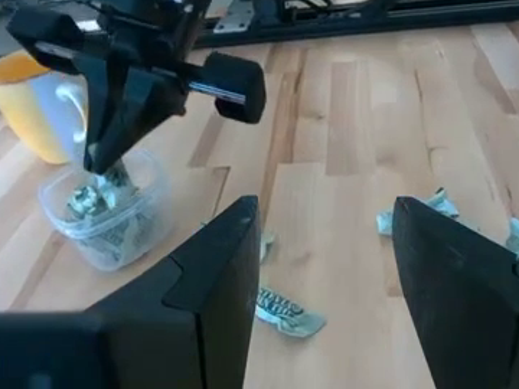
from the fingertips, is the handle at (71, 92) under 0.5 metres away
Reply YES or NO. YES
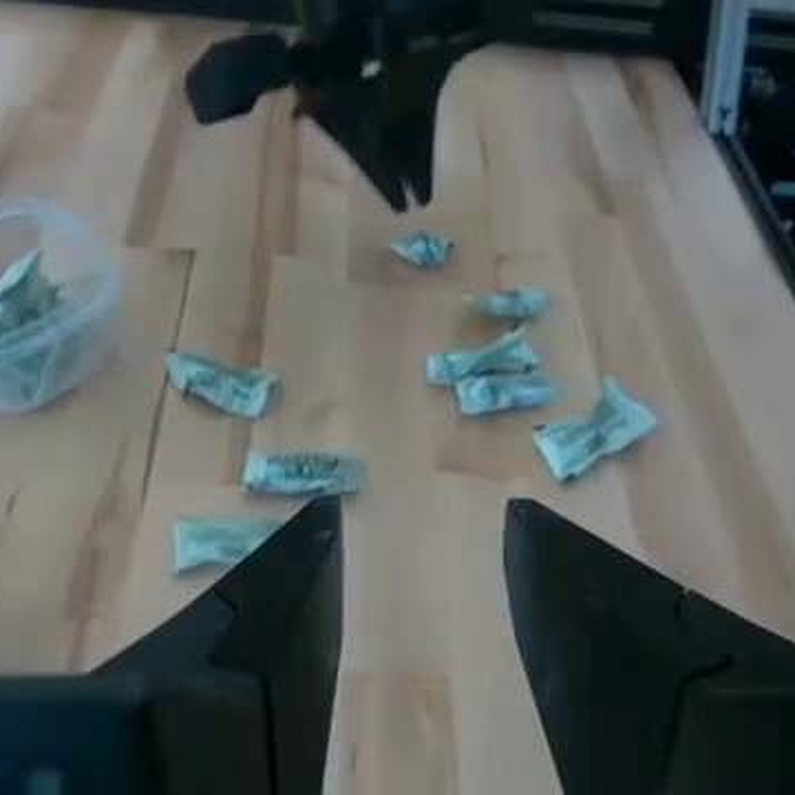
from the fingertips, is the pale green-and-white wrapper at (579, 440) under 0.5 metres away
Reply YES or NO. YES
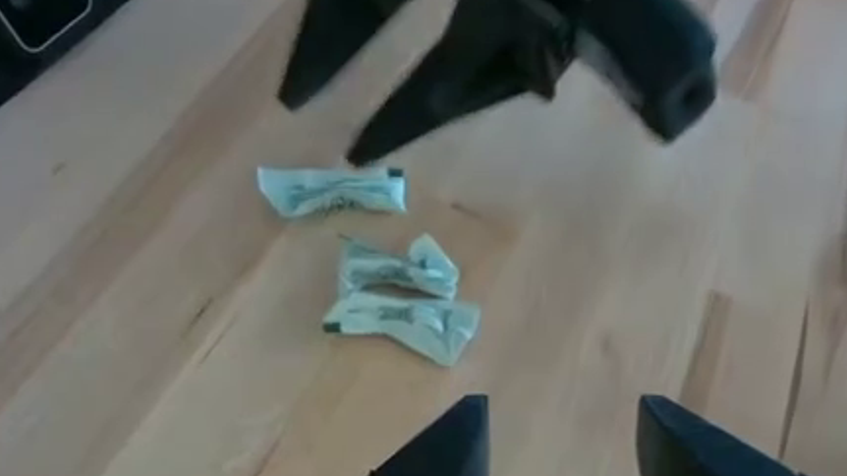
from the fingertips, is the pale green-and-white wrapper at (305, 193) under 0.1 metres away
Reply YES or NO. NO
